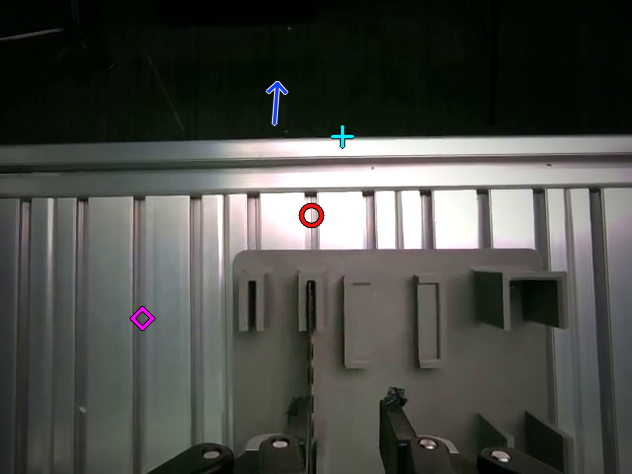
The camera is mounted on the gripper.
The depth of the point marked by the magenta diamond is 26.4 centimetres.
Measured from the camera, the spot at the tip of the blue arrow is 109.3 centimetres away.
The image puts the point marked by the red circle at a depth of 27.1 centimetres.
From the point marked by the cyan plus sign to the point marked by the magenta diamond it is 90.5 centimetres.
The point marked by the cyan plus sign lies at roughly 107.9 centimetres from the camera.
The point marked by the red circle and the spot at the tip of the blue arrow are 93.1 centimetres apart.
